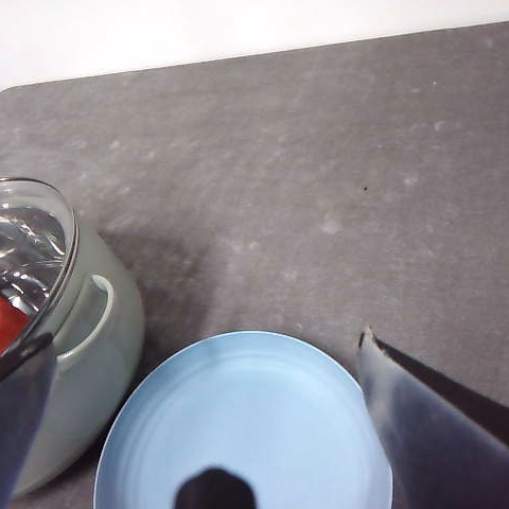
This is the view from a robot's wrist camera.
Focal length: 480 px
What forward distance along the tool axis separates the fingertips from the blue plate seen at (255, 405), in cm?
Roughly 17.6 centimetres ahead of the tips.
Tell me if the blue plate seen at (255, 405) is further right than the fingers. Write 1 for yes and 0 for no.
1
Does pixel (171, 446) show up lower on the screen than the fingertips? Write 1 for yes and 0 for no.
1.
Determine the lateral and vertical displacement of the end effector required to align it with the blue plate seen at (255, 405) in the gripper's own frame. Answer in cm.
Go 3.6 centimetres right and 16.3 centimetres down.
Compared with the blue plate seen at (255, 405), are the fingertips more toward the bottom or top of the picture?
The fingertips are nearer the top of the picture than the blue plate seen at (255, 405).
